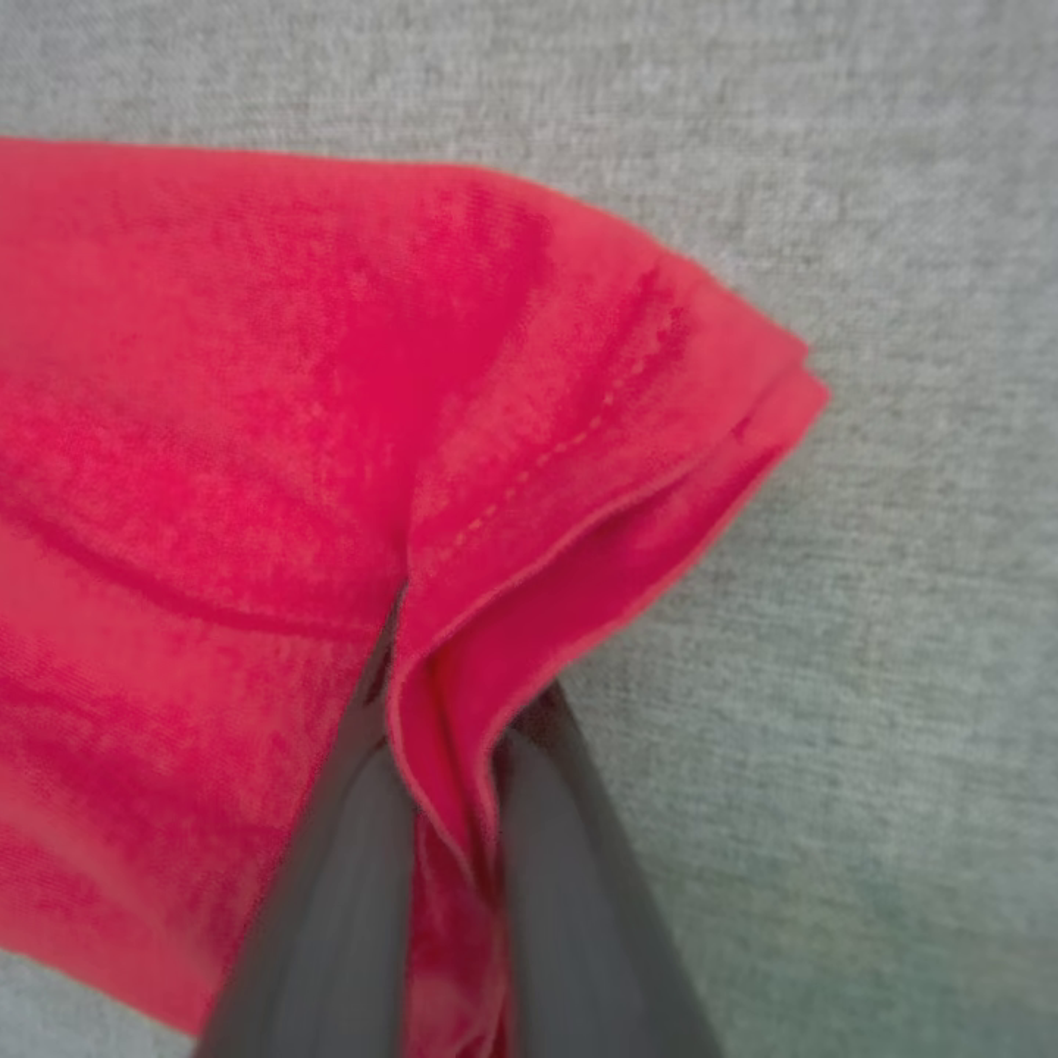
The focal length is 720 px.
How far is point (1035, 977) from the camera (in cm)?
8.1
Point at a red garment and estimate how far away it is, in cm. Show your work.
Position in the image: (6, 443)
Edge pixels: (106, 992), (167, 148)
Size in the image = sqrt((167 - 106)^2 + (992 - 148)^2) = 846 px
Real size: about 13.7 cm
Distance = focal length * real size / size in the image = 720 * 13.7 / 846 = 11.7 cm
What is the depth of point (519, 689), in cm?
7.7
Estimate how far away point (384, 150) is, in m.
0.09
